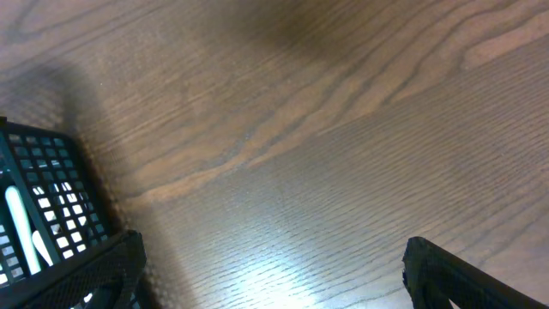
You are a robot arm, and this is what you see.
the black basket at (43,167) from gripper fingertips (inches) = 9.8
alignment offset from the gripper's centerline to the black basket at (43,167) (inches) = left by 7.9; down by 1.6
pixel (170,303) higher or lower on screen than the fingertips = lower
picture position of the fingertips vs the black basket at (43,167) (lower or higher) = lower
